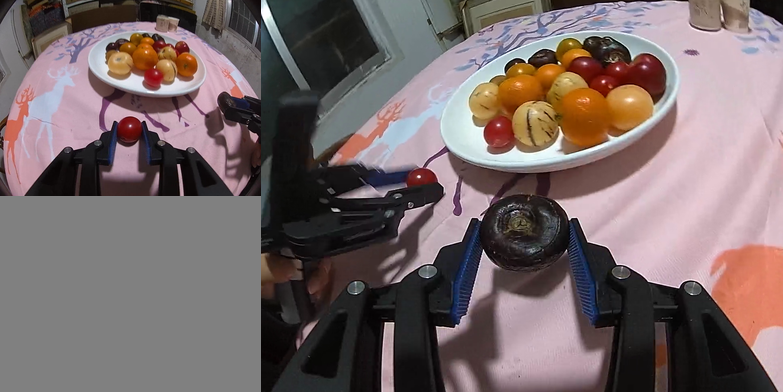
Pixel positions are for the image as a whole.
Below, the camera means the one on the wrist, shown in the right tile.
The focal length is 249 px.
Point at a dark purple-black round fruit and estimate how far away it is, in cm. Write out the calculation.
Pixel: (524, 237)
Endpoints: (480, 233), (569, 233)
Span in pixels = 569 − 480 = 89 px
Actual span ≈ 4.2 cm
Distance = focal length × actual span ÷ span in pixels = 249 × 4.2 ÷ 89 = 11.8 cm
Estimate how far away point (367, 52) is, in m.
1.156
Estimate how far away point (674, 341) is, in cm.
5.2
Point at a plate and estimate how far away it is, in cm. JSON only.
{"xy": [666, 106], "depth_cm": 15.9}
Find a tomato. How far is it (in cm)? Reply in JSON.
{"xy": [421, 176], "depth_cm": 21.6}
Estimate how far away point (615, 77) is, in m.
0.212
